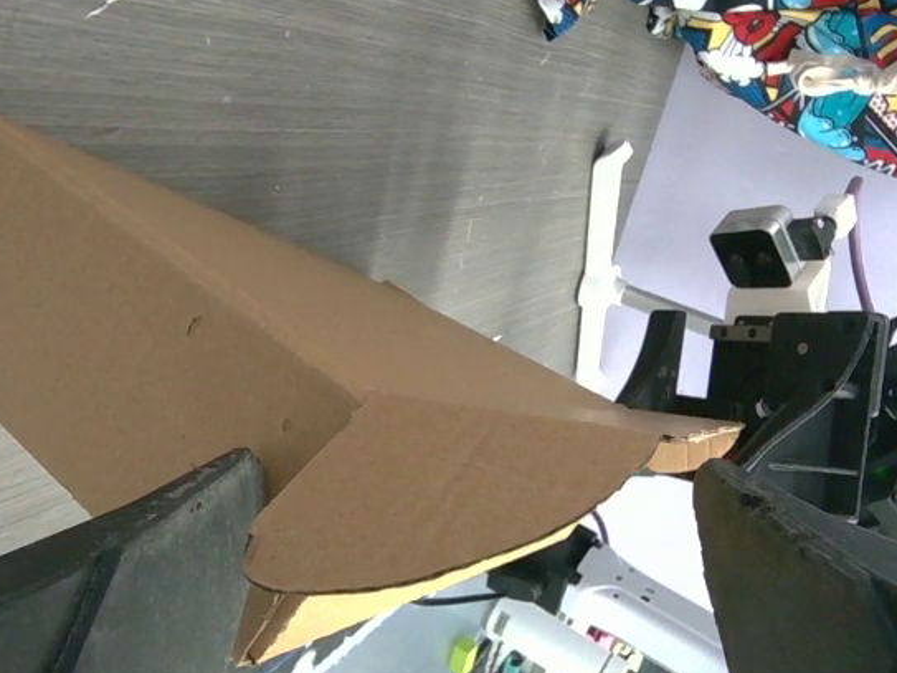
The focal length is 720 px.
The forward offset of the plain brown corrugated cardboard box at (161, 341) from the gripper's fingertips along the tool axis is twenty-two millimetres.
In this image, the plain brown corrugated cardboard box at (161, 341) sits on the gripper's left.
